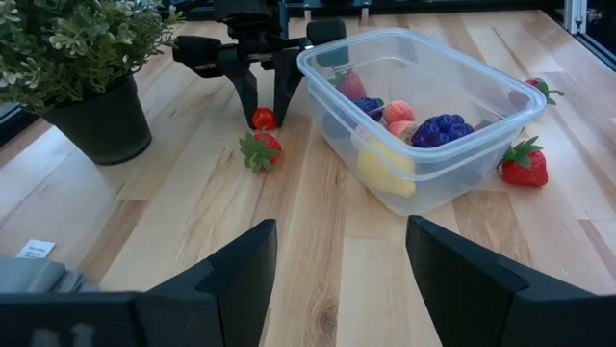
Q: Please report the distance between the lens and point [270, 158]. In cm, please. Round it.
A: 29
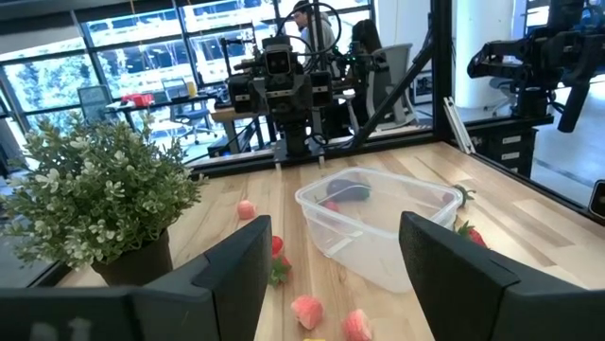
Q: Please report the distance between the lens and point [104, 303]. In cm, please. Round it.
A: 4
